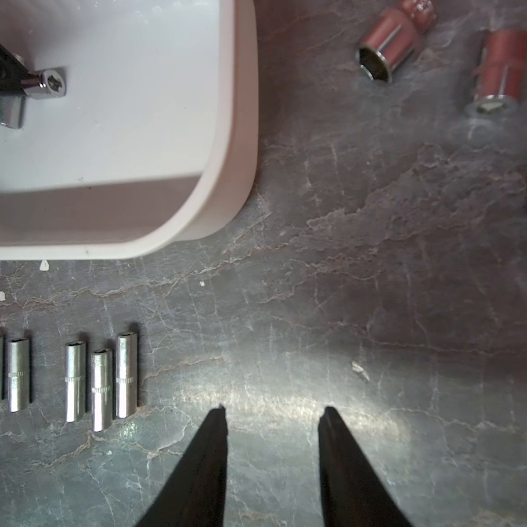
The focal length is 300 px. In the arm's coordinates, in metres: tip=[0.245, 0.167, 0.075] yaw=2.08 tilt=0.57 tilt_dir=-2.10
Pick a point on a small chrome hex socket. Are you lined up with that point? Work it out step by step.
Small chrome hex socket: at (50, 84)
Spot straight below the gripper: (308, 363)
Gap right in the picture: about -0.173 m
Gap up in the picture: about 0.162 m
Picture right, in the arm's axes = (cos(yaw), sin(yaw)) = (cos(2.08), sin(2.08)) = (-0.487, 0.873)
Picture up, in the arm's axes = (-sin(yaw), cos(yaw)) = (-0.873, -0.487)
Move = gap right * picture right + gap up * picture up = -0.173 * (-0.487, 0.873) + 0.162 * (-0.873, -0.487) = (-0.057, -0.230) m
New position = tip + move = (0.245, 0.167) + (-0.057, -0.230) = (0.188, -0.063) m
Length of the move = sqrt((-0.057)^2 + (-0.230)^2) = 0.237 m
Lined up (within 0.02 m)? 0.237 >= 0.02, so no
